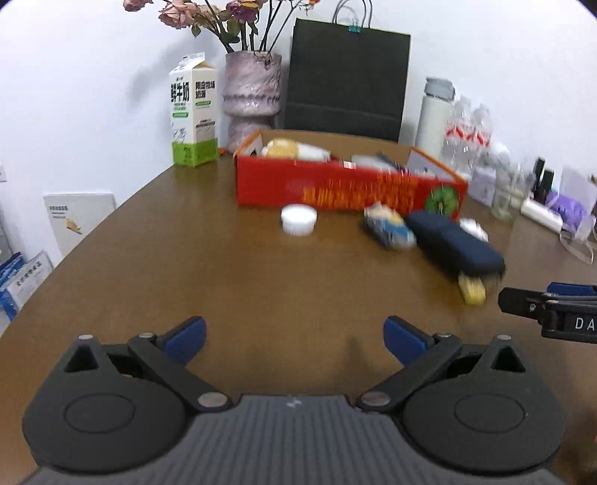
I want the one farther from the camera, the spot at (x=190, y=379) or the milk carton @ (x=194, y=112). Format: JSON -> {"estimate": "milk carton @ (x=194, y=112)"}
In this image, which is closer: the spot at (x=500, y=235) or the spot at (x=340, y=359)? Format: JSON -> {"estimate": "spot at (x=340, y=359)"}
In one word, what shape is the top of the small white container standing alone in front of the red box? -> Round
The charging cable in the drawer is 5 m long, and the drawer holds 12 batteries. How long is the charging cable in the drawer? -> The charging cable in the drawer is 5 m long.
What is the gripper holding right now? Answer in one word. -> Nothing
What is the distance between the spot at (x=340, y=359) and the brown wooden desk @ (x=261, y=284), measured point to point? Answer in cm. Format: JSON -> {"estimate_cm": 9.7}
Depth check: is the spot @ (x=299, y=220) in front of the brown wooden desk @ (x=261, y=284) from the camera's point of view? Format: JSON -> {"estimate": false}
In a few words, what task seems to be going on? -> Possibly tidying items on a table
